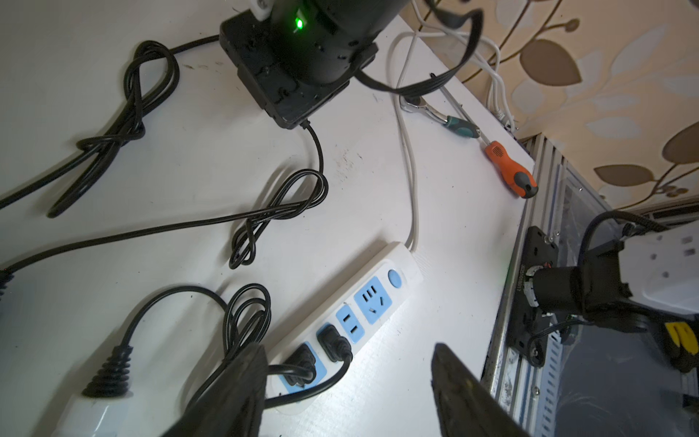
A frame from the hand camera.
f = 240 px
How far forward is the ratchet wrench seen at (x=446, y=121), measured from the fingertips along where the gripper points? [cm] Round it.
35 cm
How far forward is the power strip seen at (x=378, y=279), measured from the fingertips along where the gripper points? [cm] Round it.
14 cm
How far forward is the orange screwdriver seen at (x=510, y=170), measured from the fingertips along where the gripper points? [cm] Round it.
33 cm
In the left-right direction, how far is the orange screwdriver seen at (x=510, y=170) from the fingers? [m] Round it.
right: 0.27 m
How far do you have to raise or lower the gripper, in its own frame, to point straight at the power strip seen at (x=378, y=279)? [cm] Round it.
down: 8 cm
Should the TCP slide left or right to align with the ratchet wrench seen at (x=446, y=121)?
right
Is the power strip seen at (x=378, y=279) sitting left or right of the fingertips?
right
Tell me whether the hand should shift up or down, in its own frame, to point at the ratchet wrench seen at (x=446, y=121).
up
